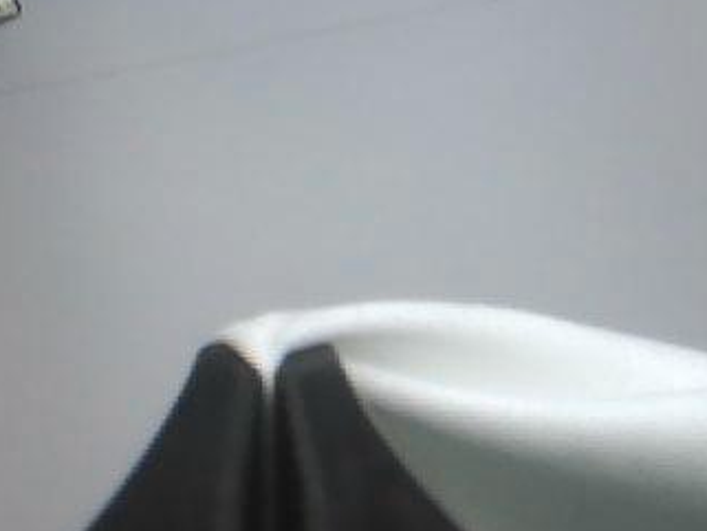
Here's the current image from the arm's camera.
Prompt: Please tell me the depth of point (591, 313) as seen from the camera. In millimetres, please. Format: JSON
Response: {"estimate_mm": 1601}

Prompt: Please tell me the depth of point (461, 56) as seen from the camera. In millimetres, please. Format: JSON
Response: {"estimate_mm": 2072}

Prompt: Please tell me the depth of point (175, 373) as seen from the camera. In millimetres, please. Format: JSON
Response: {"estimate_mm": 1549}

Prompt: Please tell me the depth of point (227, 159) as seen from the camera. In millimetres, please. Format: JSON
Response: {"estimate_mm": 1870}

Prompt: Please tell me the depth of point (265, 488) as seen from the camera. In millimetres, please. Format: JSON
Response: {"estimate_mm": 107}

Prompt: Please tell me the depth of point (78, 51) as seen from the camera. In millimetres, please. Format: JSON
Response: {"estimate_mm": 2131}

